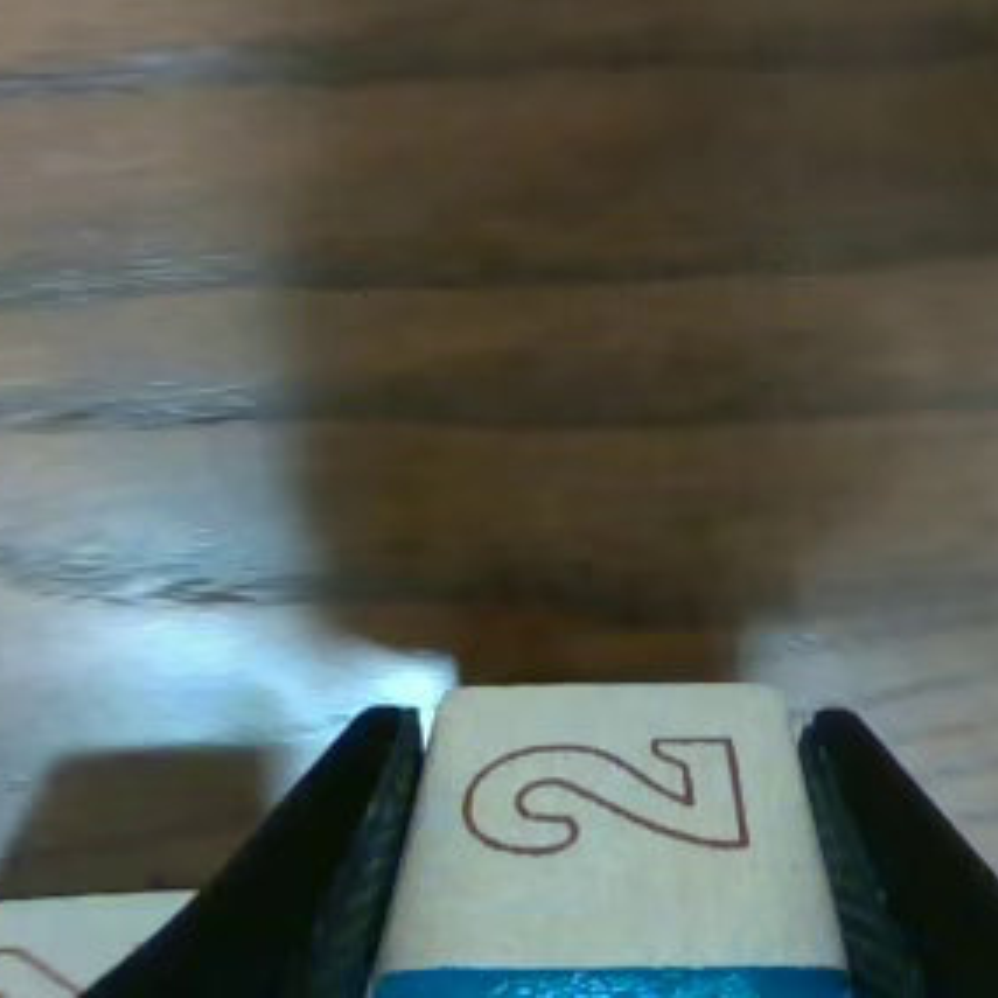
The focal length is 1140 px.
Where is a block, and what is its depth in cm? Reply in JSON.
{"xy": [611, 873], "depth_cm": 7.5}
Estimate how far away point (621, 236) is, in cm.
10.1
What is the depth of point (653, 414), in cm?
10.5
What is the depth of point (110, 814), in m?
0.11
